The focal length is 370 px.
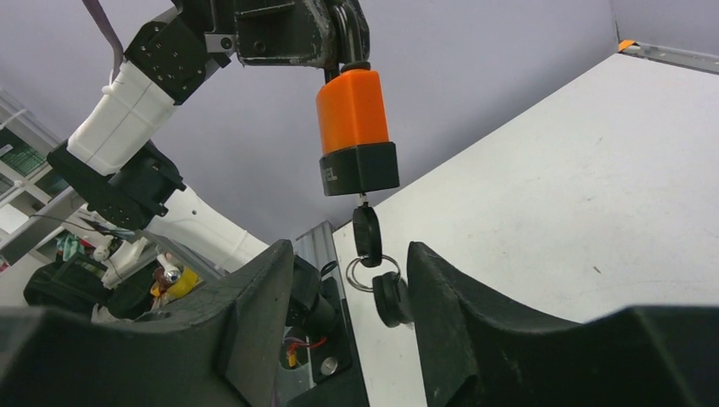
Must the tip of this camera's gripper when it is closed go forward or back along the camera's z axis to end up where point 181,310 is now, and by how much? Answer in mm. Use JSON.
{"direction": "back", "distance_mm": 72}

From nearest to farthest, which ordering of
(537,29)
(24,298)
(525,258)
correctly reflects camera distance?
(525,258) < (537,29) < (24,298)

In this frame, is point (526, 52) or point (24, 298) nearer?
point (526, 52)

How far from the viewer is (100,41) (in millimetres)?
599

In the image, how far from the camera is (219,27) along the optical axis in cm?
20.4

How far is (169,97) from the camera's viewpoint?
0.328 meters

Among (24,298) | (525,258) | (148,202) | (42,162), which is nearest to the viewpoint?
(148,202)

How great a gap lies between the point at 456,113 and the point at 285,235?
0.476m

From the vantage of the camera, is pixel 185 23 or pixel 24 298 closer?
pixel 185 23

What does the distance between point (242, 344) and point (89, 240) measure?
1553 mm

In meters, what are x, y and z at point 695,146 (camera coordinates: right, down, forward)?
(0.471, -0.079, 0.505)

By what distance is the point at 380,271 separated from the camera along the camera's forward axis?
67.4 cm

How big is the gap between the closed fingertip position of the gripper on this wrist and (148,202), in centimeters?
39.5

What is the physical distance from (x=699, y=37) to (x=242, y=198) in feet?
2.910

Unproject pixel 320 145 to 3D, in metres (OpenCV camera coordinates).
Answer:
(-0.077, -0.120, 0.770)

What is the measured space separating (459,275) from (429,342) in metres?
0.020

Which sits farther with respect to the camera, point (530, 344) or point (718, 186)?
point (718, 186)

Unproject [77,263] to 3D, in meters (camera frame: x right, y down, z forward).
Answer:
(-1.647, 0.355, 2.146)

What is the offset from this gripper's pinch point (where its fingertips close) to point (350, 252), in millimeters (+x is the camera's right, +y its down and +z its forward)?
(-10, 83, 611)

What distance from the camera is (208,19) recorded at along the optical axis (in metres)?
0.277

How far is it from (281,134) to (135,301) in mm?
1466

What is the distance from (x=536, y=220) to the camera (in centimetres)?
56.5

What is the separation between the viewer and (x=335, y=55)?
14.3 centimetres

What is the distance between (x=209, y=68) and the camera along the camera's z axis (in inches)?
12.05

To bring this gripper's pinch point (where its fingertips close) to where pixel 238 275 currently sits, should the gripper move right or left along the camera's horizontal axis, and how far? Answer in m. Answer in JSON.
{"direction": "left", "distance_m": 0.030}

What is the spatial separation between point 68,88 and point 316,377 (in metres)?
0.640

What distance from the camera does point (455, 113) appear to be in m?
0.791
